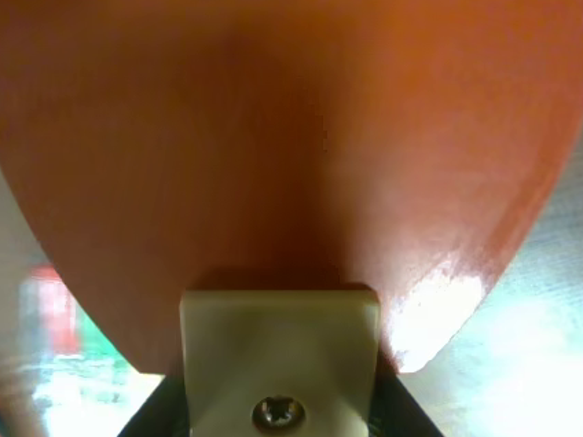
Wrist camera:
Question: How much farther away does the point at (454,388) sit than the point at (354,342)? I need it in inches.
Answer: ~6.1 inches.

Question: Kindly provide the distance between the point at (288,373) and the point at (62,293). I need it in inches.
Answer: ~7.8 inches.

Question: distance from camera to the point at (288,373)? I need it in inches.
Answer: ~3.0 inches.

